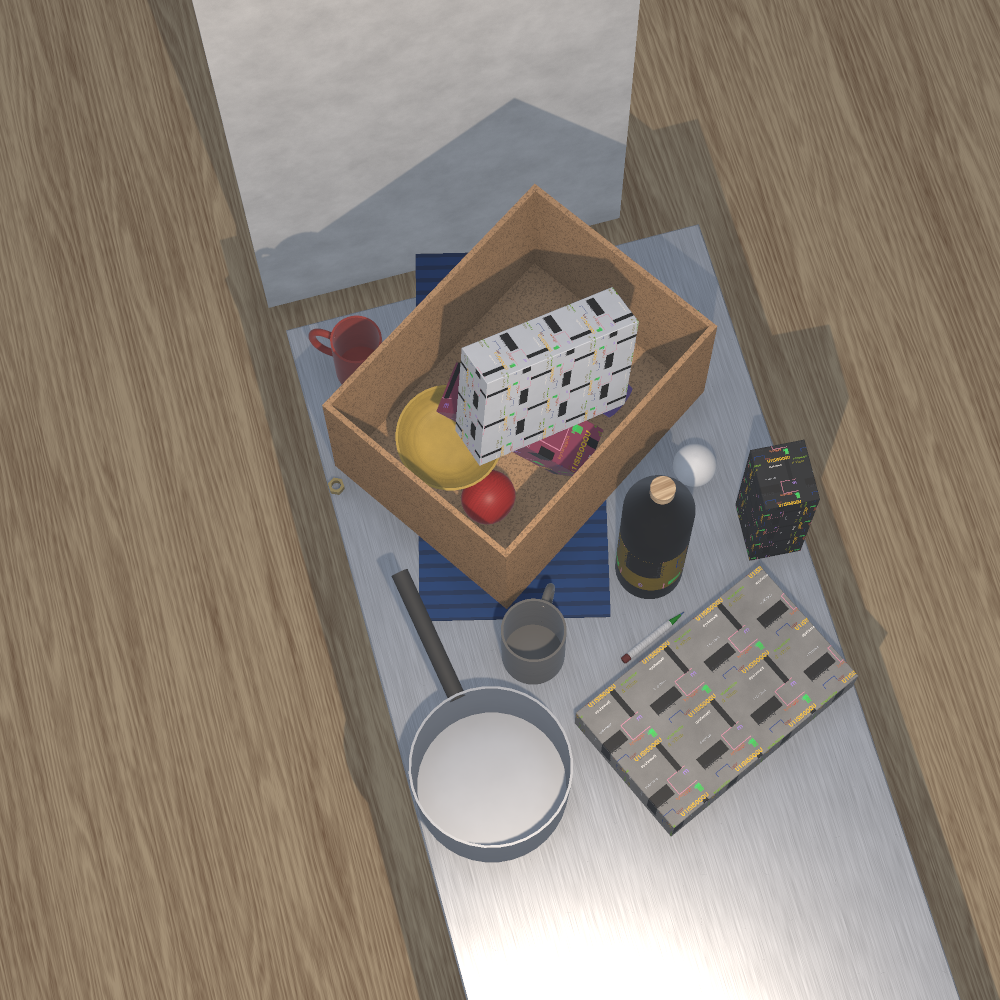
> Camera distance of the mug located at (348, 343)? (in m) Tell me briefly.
Close to 3.13 m.
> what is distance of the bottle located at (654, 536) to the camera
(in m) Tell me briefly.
2.81 m.
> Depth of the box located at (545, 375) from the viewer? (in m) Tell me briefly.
Somewhere near 2.81 m.
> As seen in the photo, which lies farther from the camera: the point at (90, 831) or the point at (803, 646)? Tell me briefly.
My answer is the point at (90, 831).
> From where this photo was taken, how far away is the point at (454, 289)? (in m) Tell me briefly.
2.98 m, roughly.
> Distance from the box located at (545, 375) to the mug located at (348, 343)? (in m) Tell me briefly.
0.42 m
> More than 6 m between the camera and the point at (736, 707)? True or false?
false
